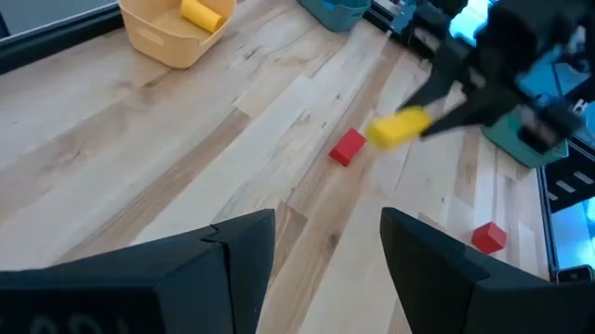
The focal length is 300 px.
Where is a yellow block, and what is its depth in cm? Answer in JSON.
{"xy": [391, 130], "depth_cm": 25.6}
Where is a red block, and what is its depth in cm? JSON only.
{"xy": [351, 142], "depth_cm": 43.5}
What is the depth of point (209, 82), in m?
0.41
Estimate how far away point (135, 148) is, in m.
0.32
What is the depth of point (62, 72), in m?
0.34
